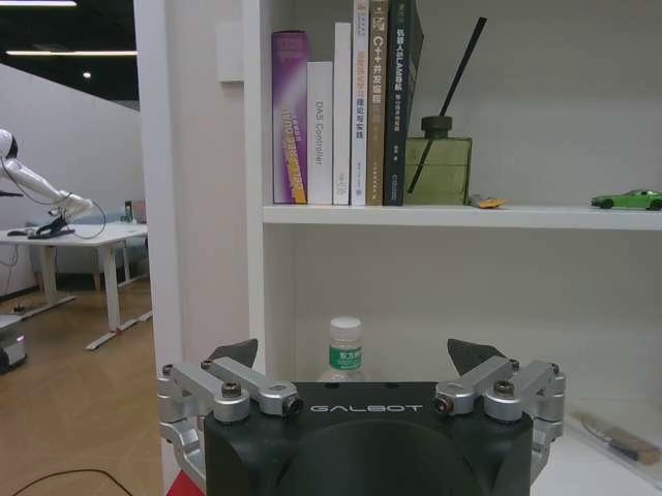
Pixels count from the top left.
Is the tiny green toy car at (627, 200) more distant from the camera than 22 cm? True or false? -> True.
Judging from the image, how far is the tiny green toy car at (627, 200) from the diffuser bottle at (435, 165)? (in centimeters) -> 23 cm.
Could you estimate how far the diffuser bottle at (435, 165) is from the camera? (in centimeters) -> 54 cm.
